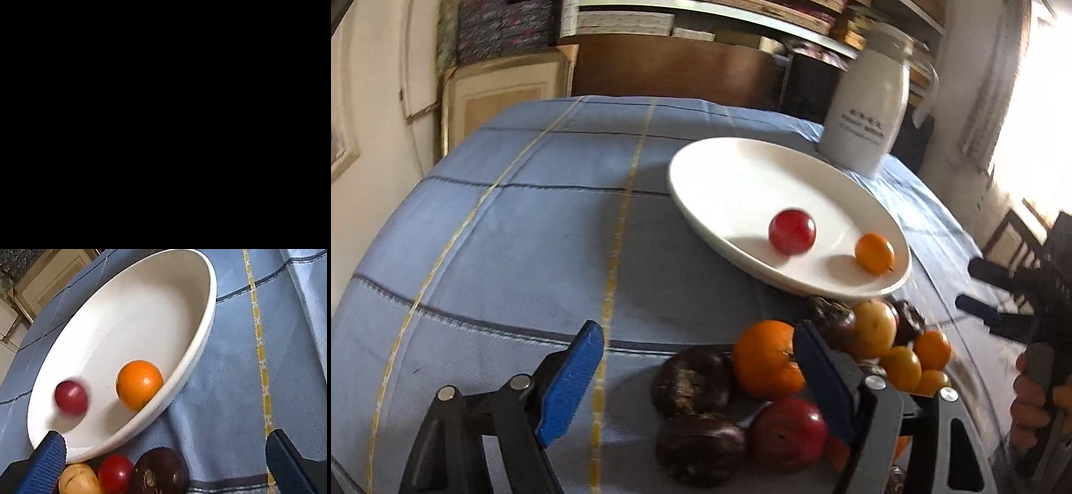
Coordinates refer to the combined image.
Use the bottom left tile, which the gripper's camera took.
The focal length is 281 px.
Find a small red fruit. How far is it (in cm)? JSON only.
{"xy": [71, 396], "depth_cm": 25.7}
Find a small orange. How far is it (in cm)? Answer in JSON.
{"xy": [139, 384], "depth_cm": 19.3}
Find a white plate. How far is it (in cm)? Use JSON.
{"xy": [146, 302], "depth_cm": 32.7}
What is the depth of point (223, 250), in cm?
30.4
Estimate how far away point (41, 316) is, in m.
0.70
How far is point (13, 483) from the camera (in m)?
0.08
